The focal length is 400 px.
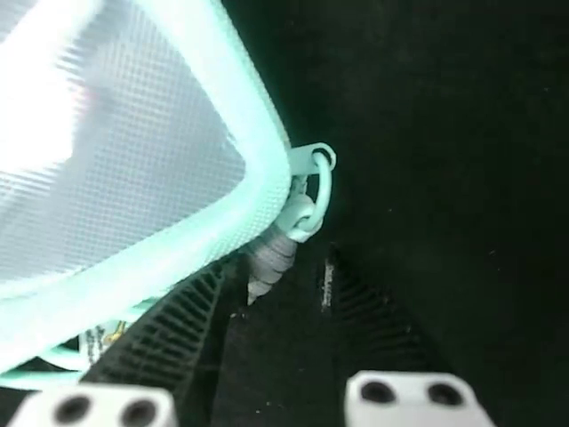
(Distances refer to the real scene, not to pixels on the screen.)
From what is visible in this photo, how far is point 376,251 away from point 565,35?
8.2 cm

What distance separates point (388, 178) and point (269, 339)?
74mm

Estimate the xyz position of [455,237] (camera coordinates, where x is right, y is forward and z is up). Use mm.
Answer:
(58, 133, -9)

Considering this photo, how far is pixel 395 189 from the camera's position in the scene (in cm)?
13.1

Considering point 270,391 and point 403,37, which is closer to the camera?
point 403,37

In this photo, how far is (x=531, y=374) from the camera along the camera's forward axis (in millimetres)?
149

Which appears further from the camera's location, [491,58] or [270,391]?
[270,391]

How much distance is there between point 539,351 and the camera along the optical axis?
0.476ft

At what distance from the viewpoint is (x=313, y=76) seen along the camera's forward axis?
121 mm

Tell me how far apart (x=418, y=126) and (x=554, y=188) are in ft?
0.154

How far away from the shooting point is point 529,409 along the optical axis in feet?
0.503

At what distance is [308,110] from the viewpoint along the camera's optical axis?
0.124 metres

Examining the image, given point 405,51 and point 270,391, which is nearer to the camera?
point 405,51

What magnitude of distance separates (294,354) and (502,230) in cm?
8.5

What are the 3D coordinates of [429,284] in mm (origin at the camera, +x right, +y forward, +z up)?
(52, 139, -26)

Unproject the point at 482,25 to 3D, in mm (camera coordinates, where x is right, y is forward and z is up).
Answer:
(57, 113, 51)

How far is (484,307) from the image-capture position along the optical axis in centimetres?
14.1

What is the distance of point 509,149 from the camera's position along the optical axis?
12.4 cm

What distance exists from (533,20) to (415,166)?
50 millimetres

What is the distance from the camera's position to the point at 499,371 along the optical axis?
0.488 ft

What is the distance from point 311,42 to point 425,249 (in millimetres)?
76
